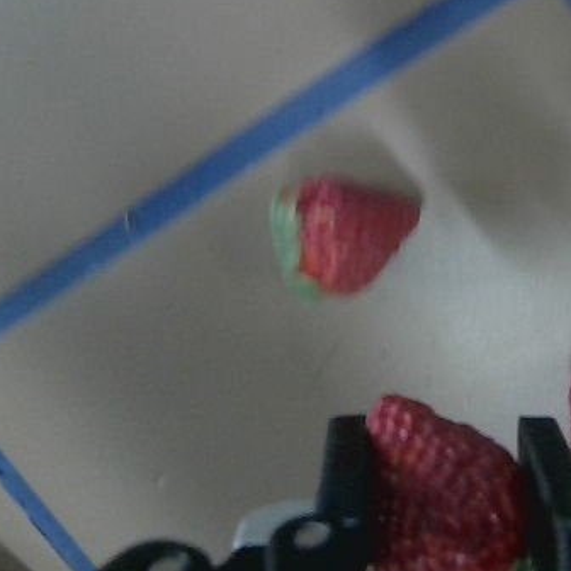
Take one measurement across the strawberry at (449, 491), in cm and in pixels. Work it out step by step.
Physical size ~ 2.6 cm
Edge pixels: (379, 491), (522, 491)
Size in pixels = 522 - 379 = 143 px
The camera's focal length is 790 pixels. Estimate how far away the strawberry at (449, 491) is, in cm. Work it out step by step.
Distance from the camera = focal length * physical size / size in pixels = 790 * 2.6 / 143 = 14.4 cm
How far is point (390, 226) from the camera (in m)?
0.191
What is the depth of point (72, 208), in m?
0.226
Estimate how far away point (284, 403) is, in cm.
23.2
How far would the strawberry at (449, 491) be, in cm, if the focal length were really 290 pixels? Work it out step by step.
Distance from the camera = focal length * physical size / size in pixels = 290 * 2.6 / 143 = 5.3 cm
